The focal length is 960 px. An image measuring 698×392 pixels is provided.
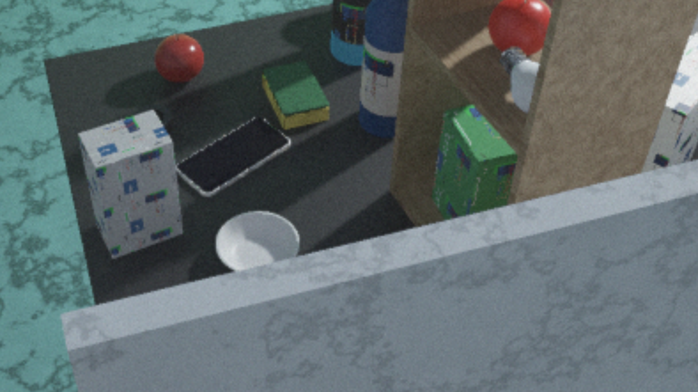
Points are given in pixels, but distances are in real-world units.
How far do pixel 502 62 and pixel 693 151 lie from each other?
1.179 ft

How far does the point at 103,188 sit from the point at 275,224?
0.23 metres

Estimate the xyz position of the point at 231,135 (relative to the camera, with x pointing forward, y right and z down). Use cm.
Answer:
(133.9, -16.6, -8.4)

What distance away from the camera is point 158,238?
1204 mm

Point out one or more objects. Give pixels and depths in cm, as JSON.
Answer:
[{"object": "bowl", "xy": [255, 240], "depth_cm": 121.5}, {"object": "box", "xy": [472, 165], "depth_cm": 112.3}]

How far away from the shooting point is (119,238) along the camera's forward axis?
1168 millimetres

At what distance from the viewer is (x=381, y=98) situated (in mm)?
1311

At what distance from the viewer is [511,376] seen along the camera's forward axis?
1.816 ft

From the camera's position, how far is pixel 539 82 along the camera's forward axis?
2.924 ft

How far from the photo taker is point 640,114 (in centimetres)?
99.4

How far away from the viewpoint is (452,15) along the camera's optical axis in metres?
1.10

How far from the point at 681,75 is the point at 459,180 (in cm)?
27.3

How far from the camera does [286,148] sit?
4.369 feet

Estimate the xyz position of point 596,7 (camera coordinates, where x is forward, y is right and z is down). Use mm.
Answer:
(848, 211, -162)

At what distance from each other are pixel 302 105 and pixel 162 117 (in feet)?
0.66
